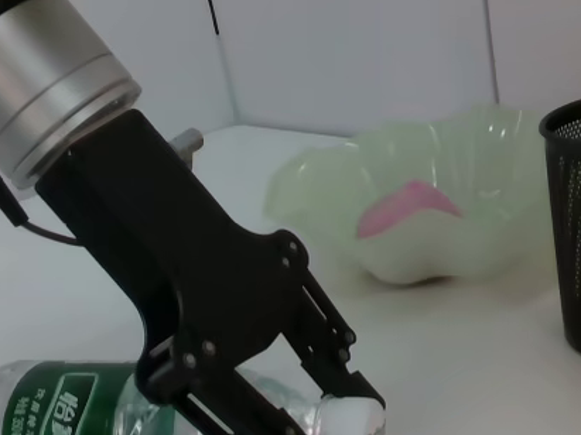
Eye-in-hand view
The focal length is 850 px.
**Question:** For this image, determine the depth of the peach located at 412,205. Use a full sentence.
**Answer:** The peach located at 412,205 appears at a camera distance of 48.2 centimetres.

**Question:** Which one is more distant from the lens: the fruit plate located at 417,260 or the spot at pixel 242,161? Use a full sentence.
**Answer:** Between the spot at pixel 242,161 and the fruit plate located at 417,260, the one that lies farther from the camera is the spot at pixel 242,161.

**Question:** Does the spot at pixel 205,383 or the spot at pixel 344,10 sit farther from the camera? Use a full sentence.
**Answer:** Comparing the spot at pixel 205,383 with the spot at pixel 344,10, the object at greater depth is the spot at pixel 344,10.

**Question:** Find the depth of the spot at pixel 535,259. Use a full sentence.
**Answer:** The image puts the spot at pixel 535,259 at a depth of 50.0 centimetres.

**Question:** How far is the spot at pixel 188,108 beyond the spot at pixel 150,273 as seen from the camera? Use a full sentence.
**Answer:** Measured from the camera, the spot at pixel 188,108 sits behind the spot at pixel 150,273 by 72.3 centimetres.

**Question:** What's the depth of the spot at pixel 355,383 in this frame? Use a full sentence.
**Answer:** The scene depth at the spot at pixel 355,383 is 31.5 centimetres.

